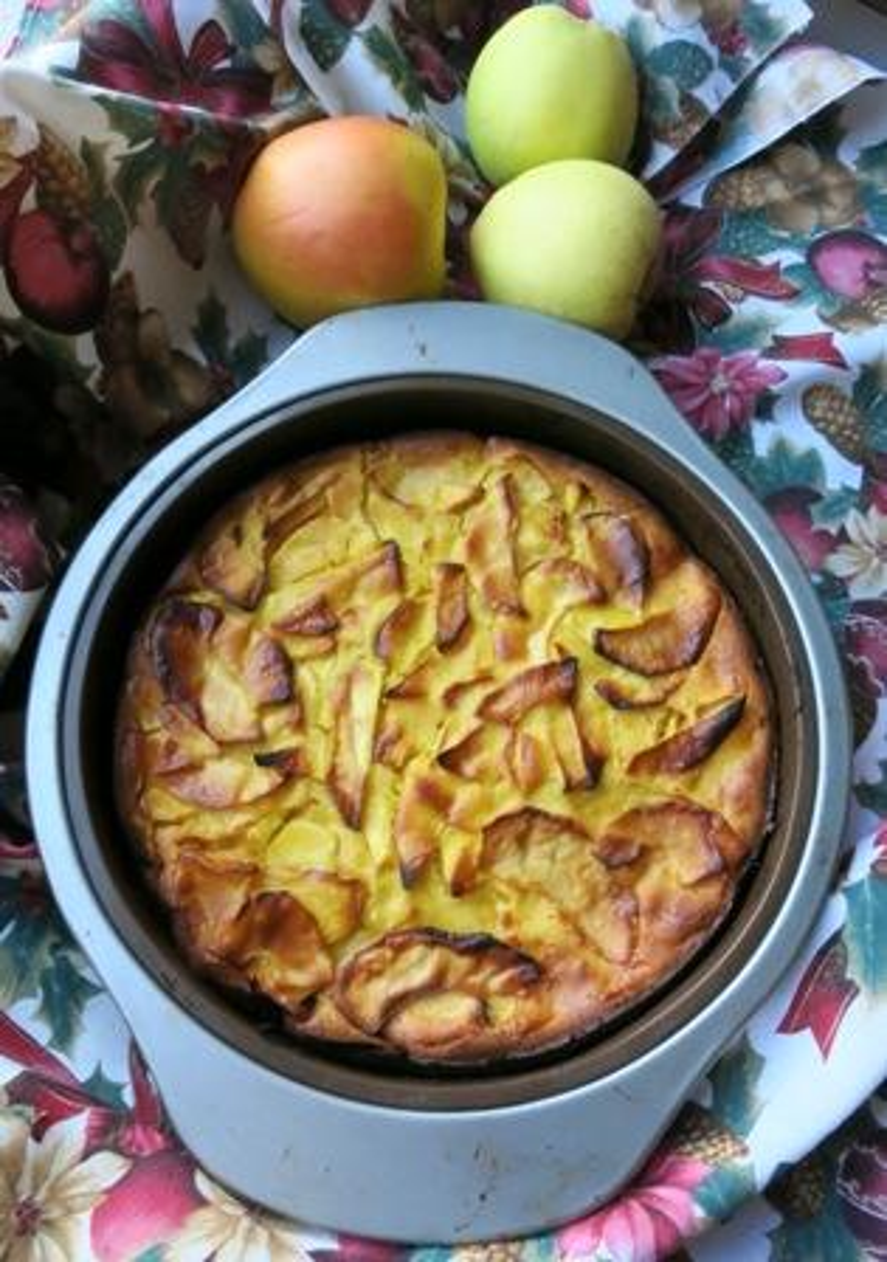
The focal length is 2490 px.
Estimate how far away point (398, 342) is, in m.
0.888
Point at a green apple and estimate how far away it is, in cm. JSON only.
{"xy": [570, 243], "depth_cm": 90.2}
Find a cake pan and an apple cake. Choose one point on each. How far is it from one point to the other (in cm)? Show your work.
Cake pan: pixel (392, 1108), depth ≈ 80.7 cm
Apple cake: pixel (443, 745), depth ≈ 85.9 cm
Gap across the image ≈ 11.7 cm
Depth gap = 85.9 - 80.7 = 5.2 cm
Distance = √(gap across the image² + depth gap²) = √(11.7² + 5.2²) = 12.8 cm
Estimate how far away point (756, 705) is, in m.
0.859
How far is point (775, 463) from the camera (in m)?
0.921
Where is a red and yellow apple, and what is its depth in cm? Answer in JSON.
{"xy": [342, 218], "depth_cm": 89.6}
